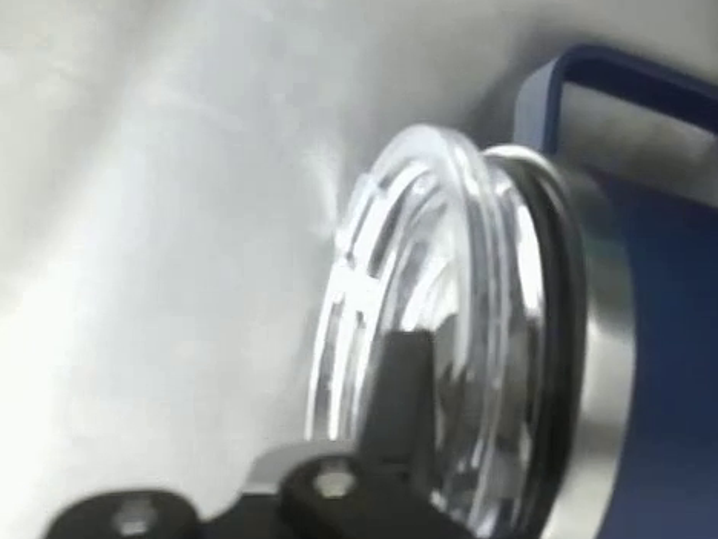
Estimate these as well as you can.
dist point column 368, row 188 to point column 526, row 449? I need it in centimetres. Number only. 7.8
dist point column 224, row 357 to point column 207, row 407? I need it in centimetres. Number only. 1.2
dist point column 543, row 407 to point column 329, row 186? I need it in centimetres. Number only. 8.4
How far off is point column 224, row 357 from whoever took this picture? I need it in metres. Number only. 0.240
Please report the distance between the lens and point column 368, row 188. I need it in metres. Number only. 0.225
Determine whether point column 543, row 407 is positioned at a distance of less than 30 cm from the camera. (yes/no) yes
